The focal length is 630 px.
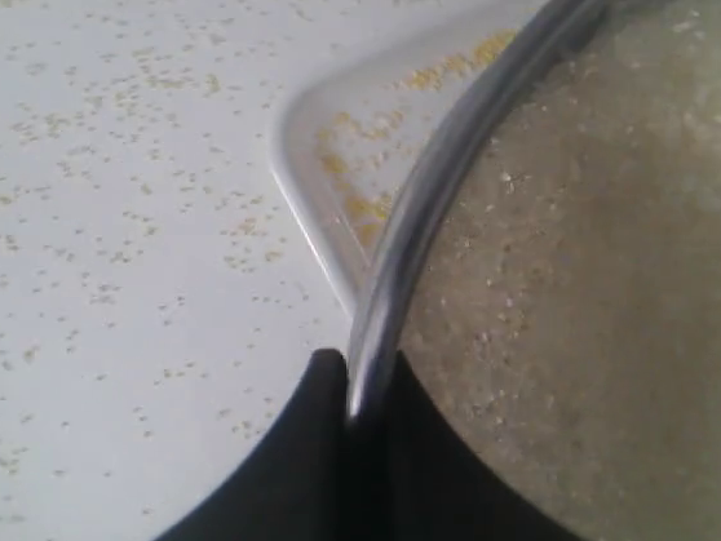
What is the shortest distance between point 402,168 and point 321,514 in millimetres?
202

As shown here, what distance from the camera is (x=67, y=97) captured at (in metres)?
0.244

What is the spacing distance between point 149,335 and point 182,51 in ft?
0.371

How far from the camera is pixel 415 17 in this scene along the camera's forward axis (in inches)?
10.34

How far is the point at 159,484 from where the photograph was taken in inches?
9.34

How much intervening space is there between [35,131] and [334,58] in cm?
12.0

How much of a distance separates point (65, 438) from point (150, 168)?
0.104 metres

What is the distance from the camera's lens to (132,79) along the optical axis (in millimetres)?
248

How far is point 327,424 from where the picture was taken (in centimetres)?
9.0

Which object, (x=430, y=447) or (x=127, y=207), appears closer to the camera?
(x=430, y=447)

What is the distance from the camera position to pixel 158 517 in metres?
0.234

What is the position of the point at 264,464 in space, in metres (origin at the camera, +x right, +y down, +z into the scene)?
(-0.012, 0.024, 0.081)

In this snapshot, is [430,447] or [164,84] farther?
[164,84]

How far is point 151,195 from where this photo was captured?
0.247m

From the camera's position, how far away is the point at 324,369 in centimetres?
10.6

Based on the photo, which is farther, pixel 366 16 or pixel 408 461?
pixel 366 16

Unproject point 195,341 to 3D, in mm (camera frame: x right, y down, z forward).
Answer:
(-63, 27, 244)

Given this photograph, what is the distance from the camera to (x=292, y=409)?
0.308 ft

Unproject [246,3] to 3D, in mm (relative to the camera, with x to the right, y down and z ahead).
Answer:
(-47, -110, 254)

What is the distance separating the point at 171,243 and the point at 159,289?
18 millimetres

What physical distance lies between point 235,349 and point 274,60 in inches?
4.61
